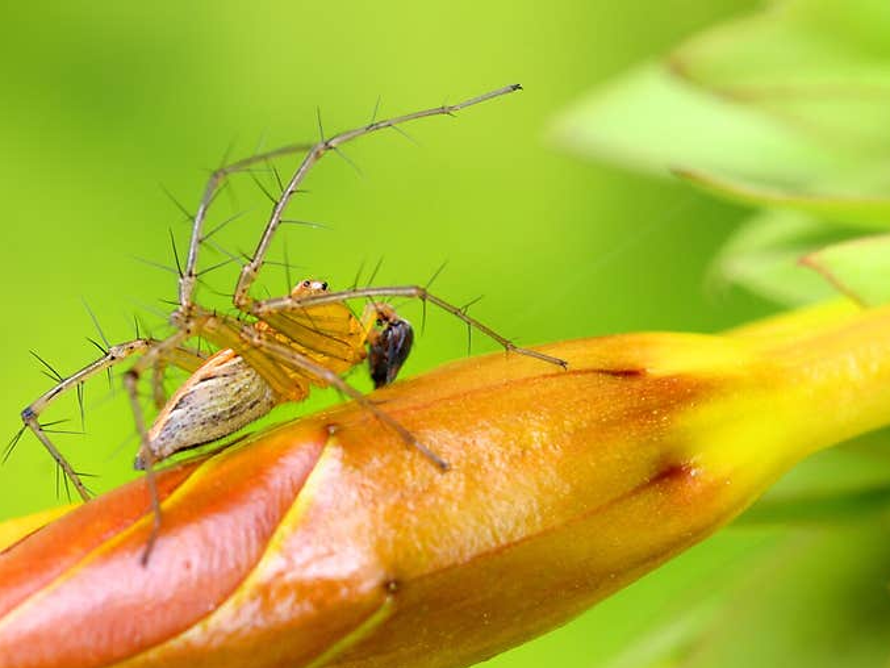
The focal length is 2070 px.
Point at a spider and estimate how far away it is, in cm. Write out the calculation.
Pixel: (262, 337)
Edges: (57, 463), (518, 88)
Apparent span = sqrt((518 - 57)**2 + (463 - 88)**2) = 594 px
Physical span ~ 1.6 cm
Distance from the camera = focal length * physical span / apparent span = 2070 * 1.6 / 594 = 5.6 cm
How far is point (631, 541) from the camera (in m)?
0.05
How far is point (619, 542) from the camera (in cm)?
4.7
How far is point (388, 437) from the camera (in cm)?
4.7
